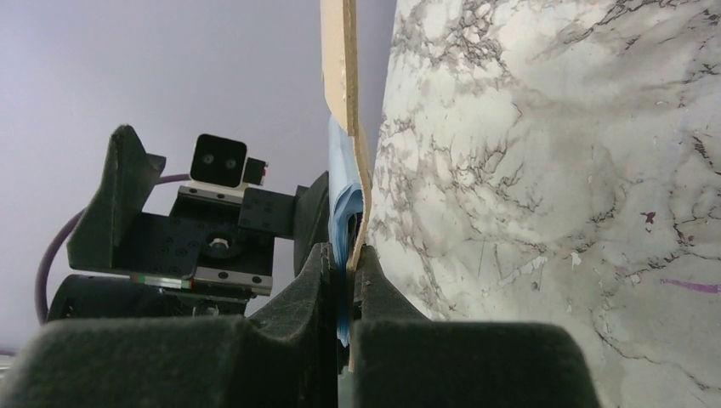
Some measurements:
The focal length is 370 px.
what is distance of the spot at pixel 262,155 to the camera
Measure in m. roughly 0.679 meters
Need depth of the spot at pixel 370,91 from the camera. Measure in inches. roughly 26.8 inches
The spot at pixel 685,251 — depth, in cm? roughly 14.5 centimeters
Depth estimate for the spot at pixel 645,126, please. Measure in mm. roughly 165 millimeters
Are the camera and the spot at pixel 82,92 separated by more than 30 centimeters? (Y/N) Y
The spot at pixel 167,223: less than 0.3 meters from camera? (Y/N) Y
